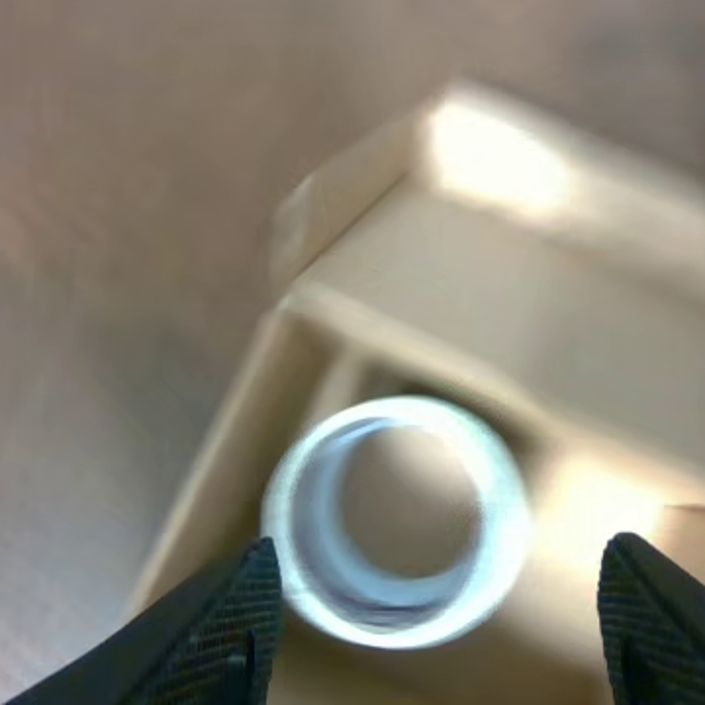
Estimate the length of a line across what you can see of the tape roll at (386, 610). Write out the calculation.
True span ≈ 9.3 cm
Opposite edges: (356, 405), (441, 643)
Apparent span = √((441 - 356)² + (643 - 405)²) = 253 px
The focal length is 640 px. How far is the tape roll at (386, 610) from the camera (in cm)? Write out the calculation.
Depth = focal length × true span / apparent span = 640 × 9.3 / 253 = 23.5 cm
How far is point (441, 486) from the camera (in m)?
0.32
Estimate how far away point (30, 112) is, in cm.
35.3
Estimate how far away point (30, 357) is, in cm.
33.0
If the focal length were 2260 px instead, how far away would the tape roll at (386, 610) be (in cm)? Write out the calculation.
Depth = focal length × true span / apparent span = 2260 × 9.3 / 253 = 83.1 cm
